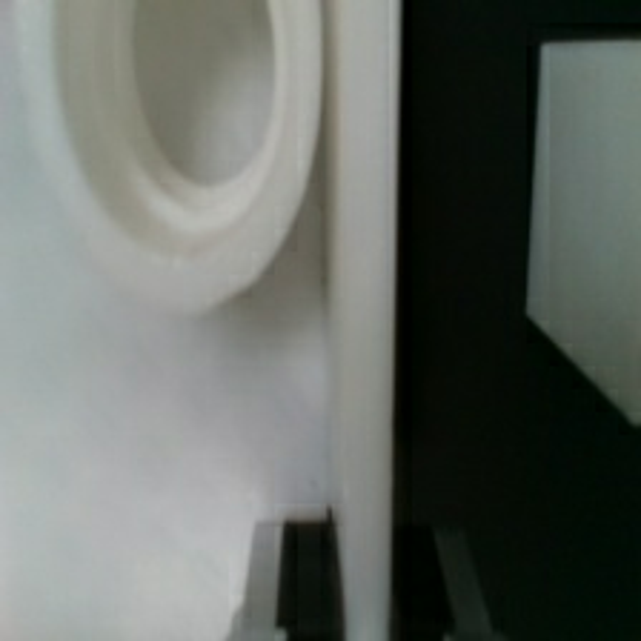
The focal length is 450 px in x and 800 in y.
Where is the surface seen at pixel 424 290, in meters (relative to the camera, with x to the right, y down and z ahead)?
(0.021, -0.003, 0.093)

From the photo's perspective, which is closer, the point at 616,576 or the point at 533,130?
the point at 533,130

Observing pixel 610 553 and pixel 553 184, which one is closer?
pixel 553 184

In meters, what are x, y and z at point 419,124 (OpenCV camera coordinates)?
(0.018, -0.021, 0.087)

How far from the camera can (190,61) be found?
0.308 feet

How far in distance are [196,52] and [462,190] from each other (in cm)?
5.7

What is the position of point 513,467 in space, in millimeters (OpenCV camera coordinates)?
(42, 19, 102)

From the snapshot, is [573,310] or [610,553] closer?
[573,310]

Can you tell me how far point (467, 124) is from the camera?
0.088 m

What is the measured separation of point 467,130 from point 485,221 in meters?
0.011

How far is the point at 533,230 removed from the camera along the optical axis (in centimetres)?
9.3

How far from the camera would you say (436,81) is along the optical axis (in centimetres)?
8.6

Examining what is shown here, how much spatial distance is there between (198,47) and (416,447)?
66 millimetres

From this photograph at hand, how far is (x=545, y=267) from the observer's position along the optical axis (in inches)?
3.56

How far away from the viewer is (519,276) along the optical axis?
9.4 cm

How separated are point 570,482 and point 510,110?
5.1 cm

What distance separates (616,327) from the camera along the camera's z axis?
0.073 metres

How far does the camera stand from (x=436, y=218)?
91 millimetres

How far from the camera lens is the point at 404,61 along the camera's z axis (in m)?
0.085

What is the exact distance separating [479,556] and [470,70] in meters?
0.061

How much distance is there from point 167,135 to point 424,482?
0.229 ft
